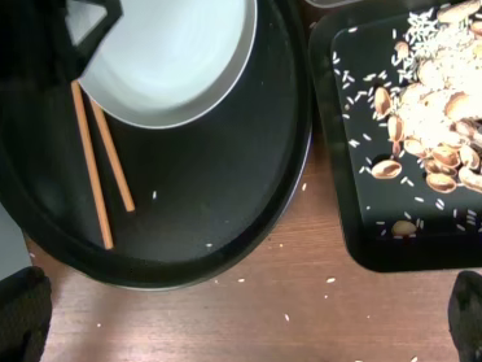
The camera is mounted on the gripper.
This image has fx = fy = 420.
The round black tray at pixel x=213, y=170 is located 277 millimeters from the end effector's fingertips.
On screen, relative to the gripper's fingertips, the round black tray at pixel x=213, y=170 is higher.
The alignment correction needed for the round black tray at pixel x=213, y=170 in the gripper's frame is 32 millimeters to the left and 110 millimeters down.
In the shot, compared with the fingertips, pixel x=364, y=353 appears lower.
